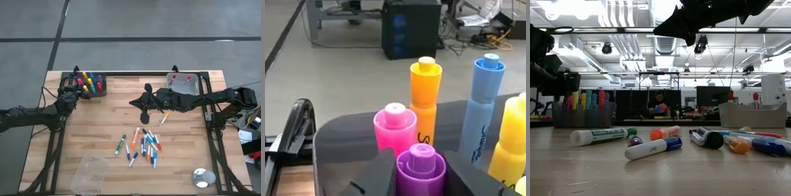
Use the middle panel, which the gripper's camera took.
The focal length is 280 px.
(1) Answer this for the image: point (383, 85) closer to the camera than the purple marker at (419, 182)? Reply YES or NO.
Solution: NO.
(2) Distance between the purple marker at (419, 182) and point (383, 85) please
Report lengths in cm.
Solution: 210.2 cm.
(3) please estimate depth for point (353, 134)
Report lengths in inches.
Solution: 7.2 in.
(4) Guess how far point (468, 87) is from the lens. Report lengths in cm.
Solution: 220.0 cm.
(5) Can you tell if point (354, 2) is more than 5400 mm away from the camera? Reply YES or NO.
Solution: NO.
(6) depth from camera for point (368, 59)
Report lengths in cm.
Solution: 258.3 cm.
